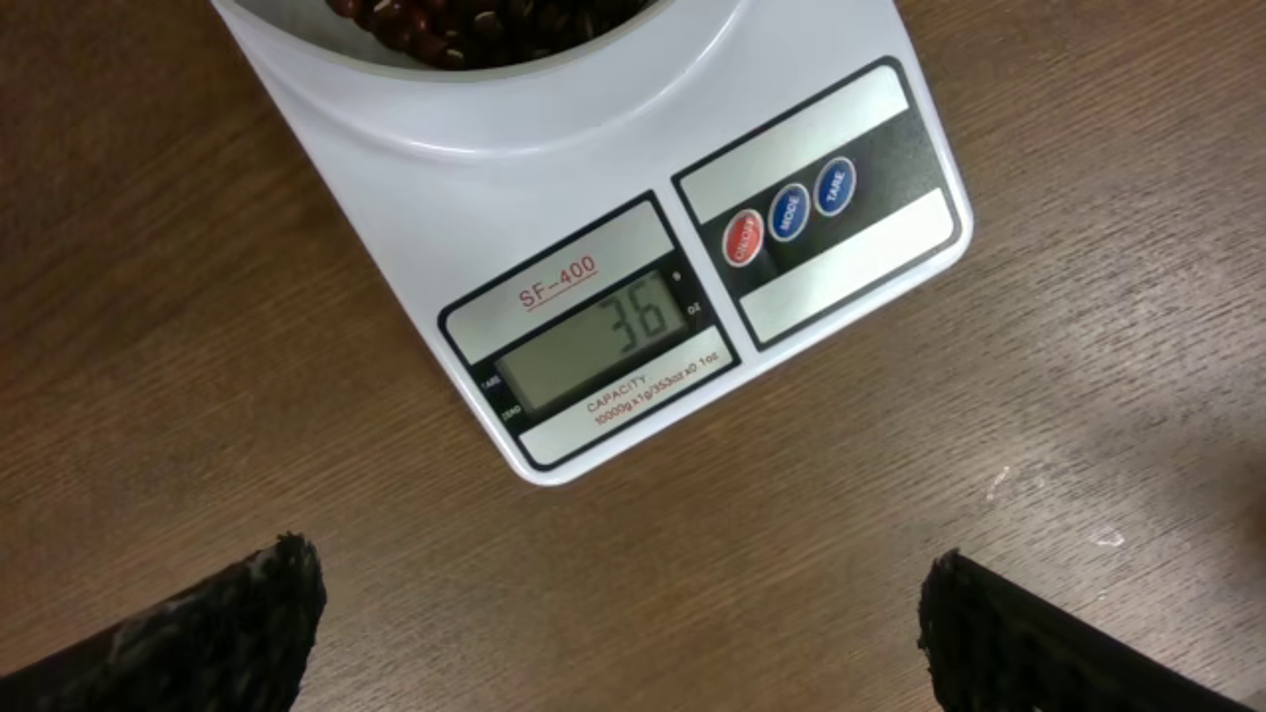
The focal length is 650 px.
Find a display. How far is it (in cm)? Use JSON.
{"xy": [635, 317], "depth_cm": 18.0}
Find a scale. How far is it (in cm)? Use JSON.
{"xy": [647, 204], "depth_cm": 17.2}
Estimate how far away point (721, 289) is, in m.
0.181
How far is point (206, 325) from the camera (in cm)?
19.3
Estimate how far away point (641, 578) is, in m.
0.213
